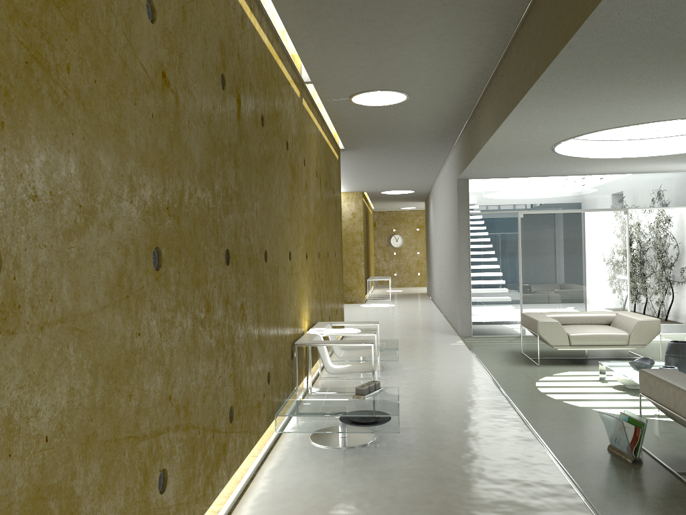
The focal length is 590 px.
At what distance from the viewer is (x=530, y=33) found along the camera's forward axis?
4549mm

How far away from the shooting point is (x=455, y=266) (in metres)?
10.9

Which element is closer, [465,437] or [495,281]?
[465,437]

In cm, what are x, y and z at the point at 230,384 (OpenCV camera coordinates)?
(-64, 73, 340)

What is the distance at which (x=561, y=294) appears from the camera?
10.0 metres

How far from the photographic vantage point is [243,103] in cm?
384

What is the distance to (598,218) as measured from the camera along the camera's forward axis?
9957mm

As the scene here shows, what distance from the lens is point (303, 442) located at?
4.60m

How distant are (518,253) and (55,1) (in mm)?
9260

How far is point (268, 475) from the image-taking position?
393cm

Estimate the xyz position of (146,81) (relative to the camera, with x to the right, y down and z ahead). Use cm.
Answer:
(-77, -69, 233)

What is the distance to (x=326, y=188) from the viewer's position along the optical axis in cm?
838

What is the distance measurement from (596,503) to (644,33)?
2.73 m

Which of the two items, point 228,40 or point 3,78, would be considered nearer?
point 3,78

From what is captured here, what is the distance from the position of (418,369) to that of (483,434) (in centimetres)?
267

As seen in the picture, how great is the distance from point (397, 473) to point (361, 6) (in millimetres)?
3345

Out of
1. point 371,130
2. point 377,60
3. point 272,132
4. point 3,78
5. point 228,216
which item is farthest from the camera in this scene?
point 371,130

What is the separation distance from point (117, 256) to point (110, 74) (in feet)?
2.05

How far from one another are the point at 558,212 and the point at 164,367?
8798 mm

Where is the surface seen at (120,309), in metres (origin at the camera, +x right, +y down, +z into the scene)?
(-0.78, 0.18, 2.07)

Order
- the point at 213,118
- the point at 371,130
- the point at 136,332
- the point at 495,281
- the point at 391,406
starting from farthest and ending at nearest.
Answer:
the point at 495,281 > the point at 371,130 > the point at 391,406 > the point at 213,118 > the point at 136,332

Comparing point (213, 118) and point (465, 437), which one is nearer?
point (213, 118)

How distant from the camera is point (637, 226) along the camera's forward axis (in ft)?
37.4
